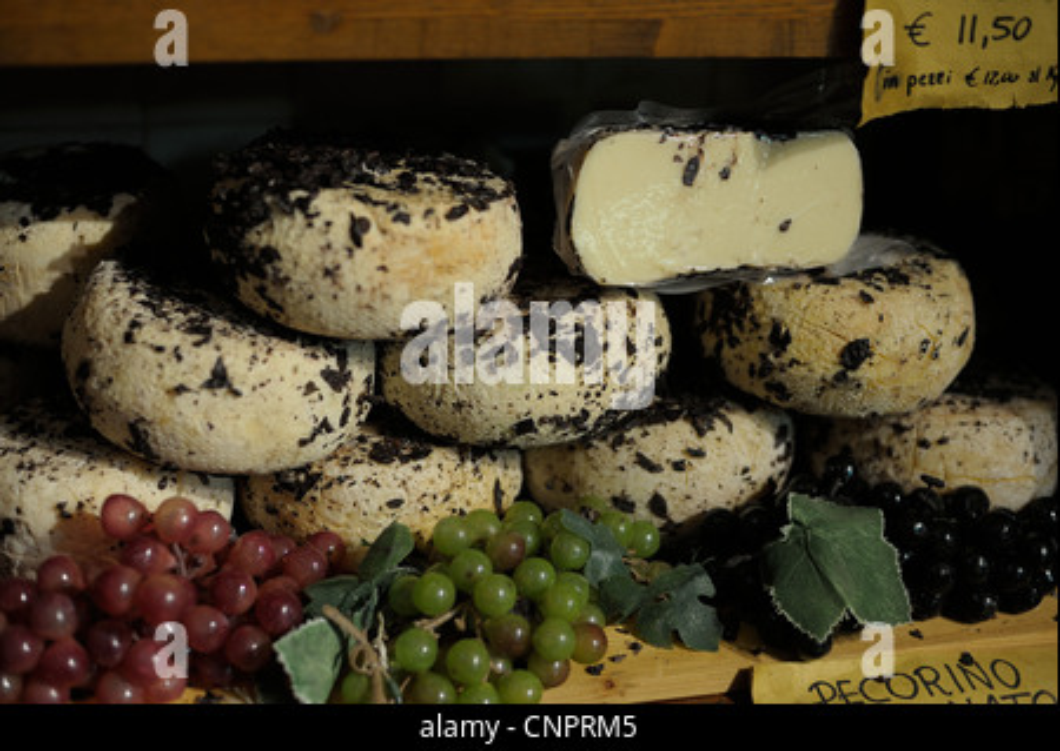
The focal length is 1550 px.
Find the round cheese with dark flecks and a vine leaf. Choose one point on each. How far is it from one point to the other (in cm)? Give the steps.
Round cheese with dark flecks: pixel (208, 377), depth ≈ 72.8 cm
Vine leaf: pixel (835, 568), depth ≈ 77.0 cm
Offset in the image plane ≈ 31.8 cm
Depth offset = 77.0 - 72.8 = 4.2 cm
Distance = sqrt(offset in the image plane^2 + depth offset^2) = sqrt(31.8^2 + 4.2^2) = 32.1 cm
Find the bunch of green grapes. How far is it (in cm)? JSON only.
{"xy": [498, 608], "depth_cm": 72.3}
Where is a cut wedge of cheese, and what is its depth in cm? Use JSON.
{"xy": [710, 203], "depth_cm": 79.8}
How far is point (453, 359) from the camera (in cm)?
77.4
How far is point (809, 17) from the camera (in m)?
0.742
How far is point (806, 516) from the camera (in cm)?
79.6
